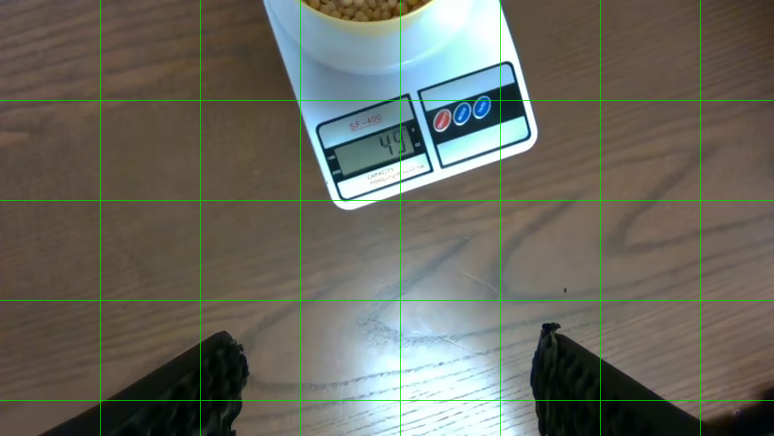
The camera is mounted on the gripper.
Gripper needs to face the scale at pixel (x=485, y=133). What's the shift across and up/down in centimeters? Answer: 6.6 right; 0.5 up
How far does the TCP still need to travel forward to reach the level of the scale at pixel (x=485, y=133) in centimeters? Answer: 19.9
